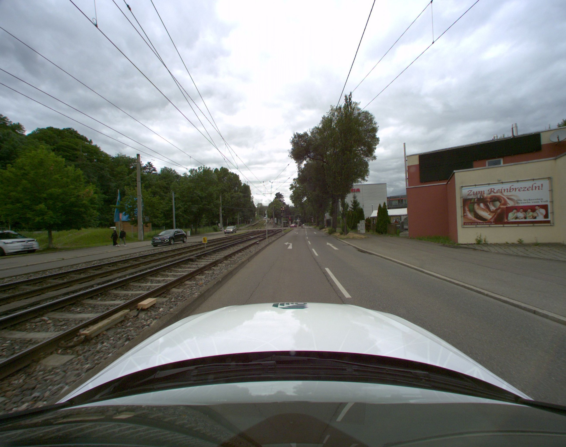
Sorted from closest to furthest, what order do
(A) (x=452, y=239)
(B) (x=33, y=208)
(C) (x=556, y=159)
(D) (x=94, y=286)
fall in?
(D) (x=94, y=286), (C) (x=556, y=159), (A) (x=452, y=239), (B) (x=33, y=208)

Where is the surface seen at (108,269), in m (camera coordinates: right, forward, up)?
(-7.16, 8.51, -1.86)

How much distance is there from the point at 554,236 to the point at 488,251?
340 cm

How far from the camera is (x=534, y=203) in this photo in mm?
9925

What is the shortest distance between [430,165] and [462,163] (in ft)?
6.76

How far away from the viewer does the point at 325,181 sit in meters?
27.7

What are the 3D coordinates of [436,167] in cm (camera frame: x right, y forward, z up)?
(1222, 1730, 444)

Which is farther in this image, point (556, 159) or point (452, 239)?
point (452, 239)

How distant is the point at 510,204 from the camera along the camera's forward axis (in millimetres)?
10342

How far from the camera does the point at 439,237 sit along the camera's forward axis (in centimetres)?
1460

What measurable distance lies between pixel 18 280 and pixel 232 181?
71.3 meters

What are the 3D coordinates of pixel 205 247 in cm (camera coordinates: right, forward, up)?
(-585, 1522, -181)

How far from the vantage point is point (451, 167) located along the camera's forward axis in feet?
55.2

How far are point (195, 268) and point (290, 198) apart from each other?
204ft

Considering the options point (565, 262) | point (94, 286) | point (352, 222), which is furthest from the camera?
point (352, 222)

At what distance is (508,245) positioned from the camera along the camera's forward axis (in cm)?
988

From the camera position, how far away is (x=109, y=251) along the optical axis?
61.2 feet

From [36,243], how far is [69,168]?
25.3 feet

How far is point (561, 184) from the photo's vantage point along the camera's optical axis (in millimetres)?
9167

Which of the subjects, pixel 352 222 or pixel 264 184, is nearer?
pixel 264 184

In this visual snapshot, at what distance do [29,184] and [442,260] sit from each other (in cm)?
2671

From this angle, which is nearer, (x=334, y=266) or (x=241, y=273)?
(x=241, y=273)

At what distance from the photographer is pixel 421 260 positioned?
27.3ft
